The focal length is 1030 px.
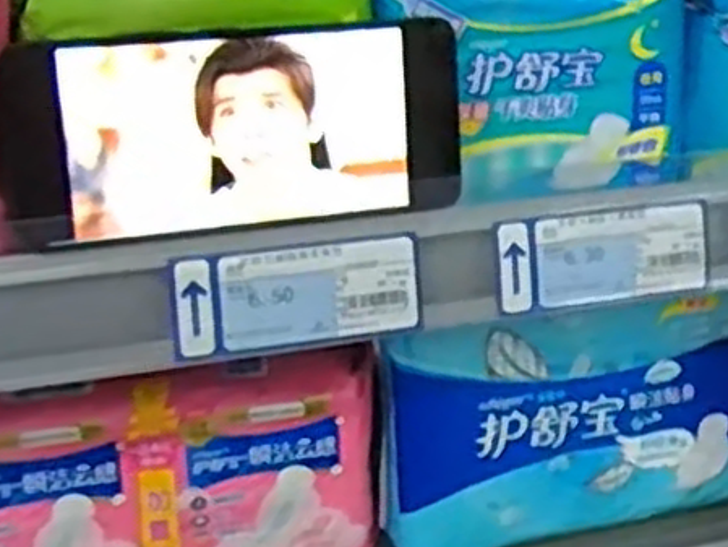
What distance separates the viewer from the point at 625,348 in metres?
0.52

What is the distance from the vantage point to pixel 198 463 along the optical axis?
511 mm

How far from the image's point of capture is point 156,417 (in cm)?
50.4

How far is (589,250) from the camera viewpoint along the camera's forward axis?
0.43 m

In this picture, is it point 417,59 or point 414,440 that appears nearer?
point 417,59

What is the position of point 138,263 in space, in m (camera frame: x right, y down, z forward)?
(-0.083, -0.005, 0.401)

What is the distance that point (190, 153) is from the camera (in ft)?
1.29

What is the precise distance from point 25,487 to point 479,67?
0.932 feet

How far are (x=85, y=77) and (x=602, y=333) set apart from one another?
0.910ft

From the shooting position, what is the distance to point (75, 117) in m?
0.38

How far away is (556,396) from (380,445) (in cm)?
9.0

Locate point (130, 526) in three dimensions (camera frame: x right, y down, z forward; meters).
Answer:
(-0.107, 0.116, 0.523)

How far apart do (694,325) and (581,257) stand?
0.408ft

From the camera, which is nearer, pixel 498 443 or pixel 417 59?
pixel 417 59

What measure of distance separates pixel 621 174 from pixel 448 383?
0.454 ft

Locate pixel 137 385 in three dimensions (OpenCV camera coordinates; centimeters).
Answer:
(-10.5, 5.0, 51.4)

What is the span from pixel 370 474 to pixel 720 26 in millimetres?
275

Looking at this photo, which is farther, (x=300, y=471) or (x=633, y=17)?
(x=300, y=471)

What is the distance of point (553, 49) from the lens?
410 mm

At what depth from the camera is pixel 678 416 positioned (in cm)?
53.8

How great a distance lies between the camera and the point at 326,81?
40.4 cm
